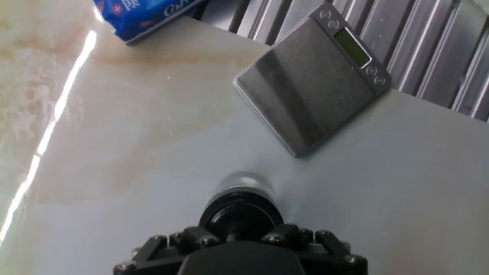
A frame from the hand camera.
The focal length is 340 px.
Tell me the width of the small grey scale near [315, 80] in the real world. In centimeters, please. To fit around the small grey scale near [315, 80], the fingers should spread 12.5 cm.
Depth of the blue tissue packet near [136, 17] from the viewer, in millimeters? In this image, the depth of the blue tissue packet near [136, 17] is roughly 318 mm.
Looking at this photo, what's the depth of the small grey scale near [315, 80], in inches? The small grey scale near [315, 80] appears at a camera distance of 13.5 in.
